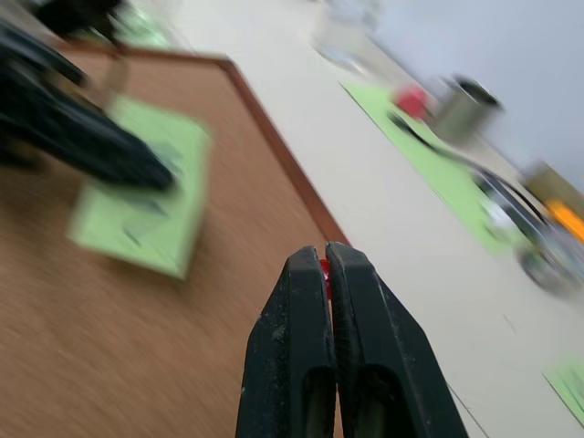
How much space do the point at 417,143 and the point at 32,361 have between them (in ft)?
1.494

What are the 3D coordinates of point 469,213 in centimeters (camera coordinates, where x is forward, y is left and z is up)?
(40.4, -20.6, 0.6)

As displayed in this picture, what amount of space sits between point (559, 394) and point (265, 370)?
325 millimetres

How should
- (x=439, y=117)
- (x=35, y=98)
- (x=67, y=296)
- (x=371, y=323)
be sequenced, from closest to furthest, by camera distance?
(x=371, y=323)
(x=35, y=98)
(x=67, y=296)
(x=439, y=117)

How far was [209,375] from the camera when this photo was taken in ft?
0.602

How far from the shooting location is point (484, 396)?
0.250 meters

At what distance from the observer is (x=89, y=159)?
161mm

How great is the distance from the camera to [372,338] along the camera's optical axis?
6.2 centimetres

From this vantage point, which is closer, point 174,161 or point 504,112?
point 174,161

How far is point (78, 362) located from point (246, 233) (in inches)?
4.90

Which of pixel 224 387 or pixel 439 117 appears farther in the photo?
pixel 439 117

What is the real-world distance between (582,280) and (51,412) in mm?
459

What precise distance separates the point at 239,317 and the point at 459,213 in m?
0.295

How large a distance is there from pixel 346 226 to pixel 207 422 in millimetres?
185

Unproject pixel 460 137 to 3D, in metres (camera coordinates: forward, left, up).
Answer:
(0.515, -0.250, 0.119)

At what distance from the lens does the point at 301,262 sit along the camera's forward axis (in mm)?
82

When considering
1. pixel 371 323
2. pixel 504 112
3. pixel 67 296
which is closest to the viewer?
pixel 371 323

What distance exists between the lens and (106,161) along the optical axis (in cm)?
16.2

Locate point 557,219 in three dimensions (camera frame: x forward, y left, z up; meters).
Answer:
(0.412, -0.314, 0.000)

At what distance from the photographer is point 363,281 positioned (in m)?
0.075

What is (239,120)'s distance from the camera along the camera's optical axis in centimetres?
33.5

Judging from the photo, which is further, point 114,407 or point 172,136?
point 172,136

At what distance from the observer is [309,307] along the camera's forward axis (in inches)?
2.69
